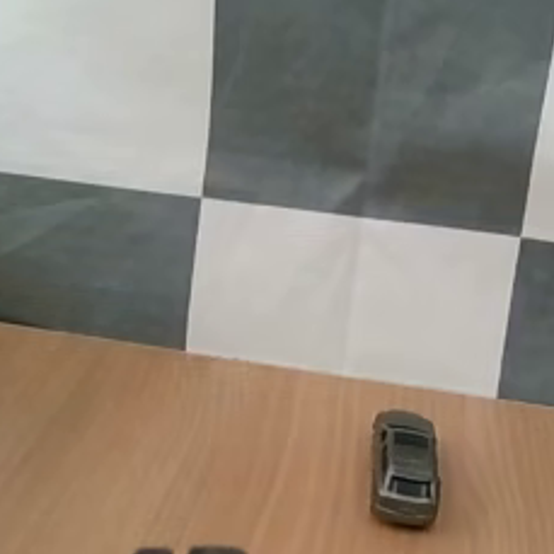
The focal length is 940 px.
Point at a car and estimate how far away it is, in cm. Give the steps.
Location: (402, 489)
Opposite edges: (373, 468), (436, 468)
Apparent size = 436 − 373 = 63 px
True size ≈ 2.5 cm
Distance from the camera = focal length × true size / apparent size = 940 × 2.5 / 63 = 37.3 cm
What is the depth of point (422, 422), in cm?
40.5
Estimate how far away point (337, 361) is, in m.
0.470
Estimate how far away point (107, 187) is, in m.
0.469
